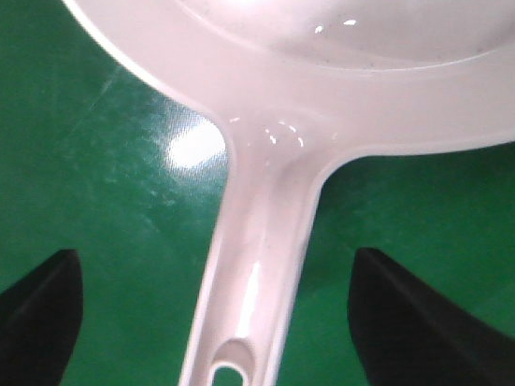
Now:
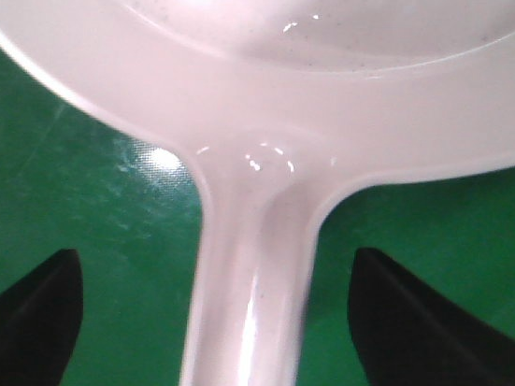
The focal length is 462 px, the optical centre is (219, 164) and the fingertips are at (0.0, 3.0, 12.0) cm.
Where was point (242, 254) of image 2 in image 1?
[255, 213]
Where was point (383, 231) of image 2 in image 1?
[380, 213]
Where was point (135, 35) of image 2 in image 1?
[180, 23]
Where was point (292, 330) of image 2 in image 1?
[290, 273]
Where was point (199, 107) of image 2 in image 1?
[232, 87]
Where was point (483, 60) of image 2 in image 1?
[476, 67]
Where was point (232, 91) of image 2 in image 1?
[260, 77]
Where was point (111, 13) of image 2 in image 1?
[162, 3]
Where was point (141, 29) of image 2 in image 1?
[186, 19]
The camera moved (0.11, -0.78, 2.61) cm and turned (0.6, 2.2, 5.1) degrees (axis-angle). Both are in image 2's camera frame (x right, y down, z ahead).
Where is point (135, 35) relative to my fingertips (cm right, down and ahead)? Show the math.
Match in image 1: (180, 23)
Lens distortion: small
Corrected for the turn = (180, 23) rotated by (-0.6, -2.2, -5.1) degrees = (150, 32)
Disparity in x = 150 - 135 = 15 px
Pixels from centre = 150 - 219 = -69 px
Depth = (focal length * move right - pixels from centre * move ahead) / disparity = (462 * 0.11 - (-69) * 2.61) / 15 = (50.82 - (-180.09)) / 15 = 230.91 / 15 = 15.4 cm
Right of the camera = (x - centre x) * depth / focal length = (135 - 219) * 15.4 / 462 = -2.8 cm
Down from the camera = (y - centre y) * depth / focal length = (35 - 164) * 15.4 / 462 = -4.3 cm
Offset = (right, down, depth) - fingertips = (-2.8, -4.3, 15.4) - (0.0, 3.0, 12.0) = (-2.8, -7.3, 3.4) cm
If I closed now, would that point be between the fingertips? no
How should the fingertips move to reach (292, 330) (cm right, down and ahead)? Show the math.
Match in image 1: (290, 273)
Lens distortion: small
Corrected for the turn = (290, 273) rotated by (-0.6, -2.2, -5.1) degrees = (282, 272)
Disparity in y = 272 - 330 = -58 px
Pixels from centre = 272 - 164 = 108 px
Depth = (focal length * move down - pixels from centre * move ahead) / disparity = (462 * (-0.78) - 108 * 2.61) / (-58) = (-360.36 - 281.88) / (-58) = -642.24 / (-58) = 11.1 cm
Right of the camera = (x - centre x) * depth / focal length = (292 - 219) * 11.1 / 462 = 1.8 cm
Down from the camera = (y - centre y) * depth / focal length = (330 - 164) * 11.1 / 462 = 4.0 cm
Offset = (right, down, depth) - fingertips = (1.8, 4.0, 11.1) - (0.0, 3.0, 12.0) = (1.8, 1.0, -0.9) cm
If I closed now, would that point be between the fingertips? yes
